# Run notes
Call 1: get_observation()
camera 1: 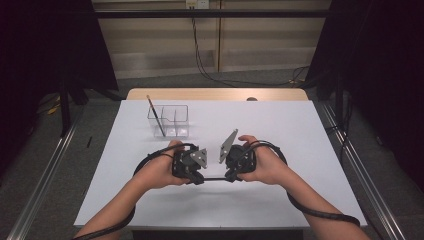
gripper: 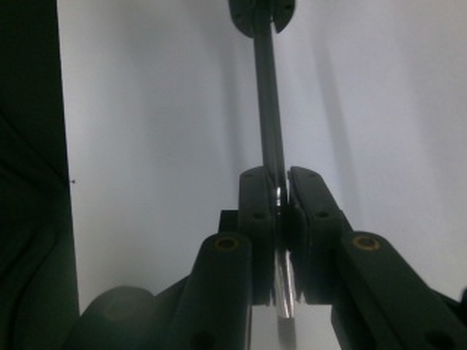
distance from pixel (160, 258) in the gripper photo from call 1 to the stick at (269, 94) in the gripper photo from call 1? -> About 4.5 inches, straight-line.
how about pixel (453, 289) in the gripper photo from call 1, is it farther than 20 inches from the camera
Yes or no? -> no
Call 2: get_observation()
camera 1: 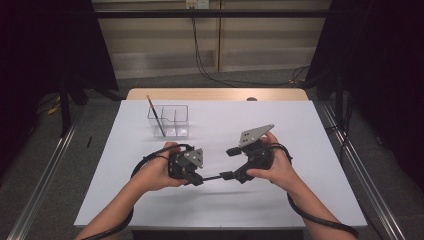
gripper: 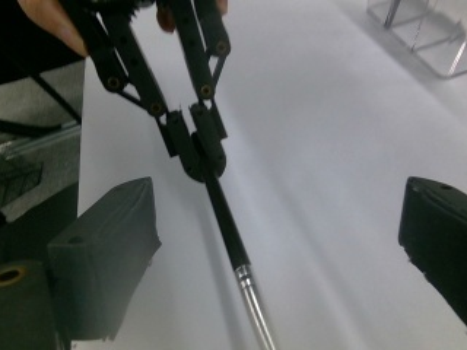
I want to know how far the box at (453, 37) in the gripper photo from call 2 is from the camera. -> It's about 8.8 inches away.
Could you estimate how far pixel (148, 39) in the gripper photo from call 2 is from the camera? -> Estimated at 14.3 inches.
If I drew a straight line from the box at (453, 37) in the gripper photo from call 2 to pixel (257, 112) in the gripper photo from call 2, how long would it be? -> ~6.1 inches
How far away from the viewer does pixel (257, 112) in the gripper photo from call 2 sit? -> Around 10.5 inches.
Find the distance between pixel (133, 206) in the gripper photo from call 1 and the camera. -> That's 7.0 inches.
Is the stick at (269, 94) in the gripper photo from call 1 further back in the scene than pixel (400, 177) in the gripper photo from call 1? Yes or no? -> no
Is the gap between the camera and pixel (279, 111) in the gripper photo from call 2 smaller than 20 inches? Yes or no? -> yes
